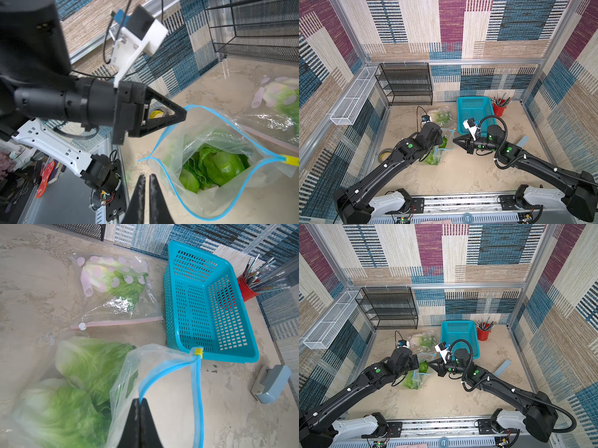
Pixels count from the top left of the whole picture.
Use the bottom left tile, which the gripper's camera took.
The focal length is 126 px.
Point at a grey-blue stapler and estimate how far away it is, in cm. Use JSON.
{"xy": [269, 384], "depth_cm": 40.0}
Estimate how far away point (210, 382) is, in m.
0.39
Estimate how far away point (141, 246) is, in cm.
50.2
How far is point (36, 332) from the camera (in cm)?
29.6
